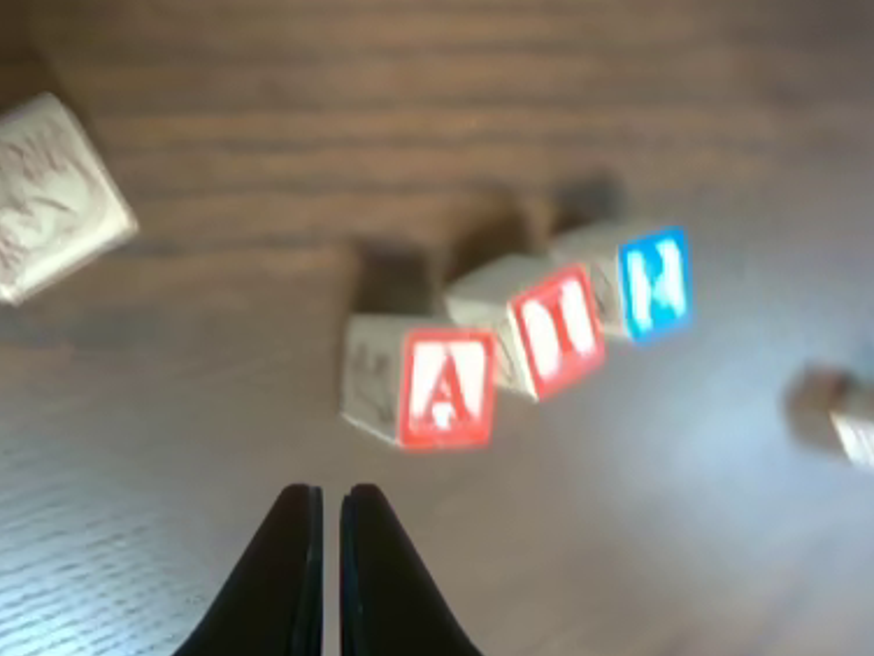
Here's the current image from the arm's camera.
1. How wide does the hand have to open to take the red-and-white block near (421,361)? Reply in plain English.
The width across the red-and-white block near (421,361) works out to 1.6 in.
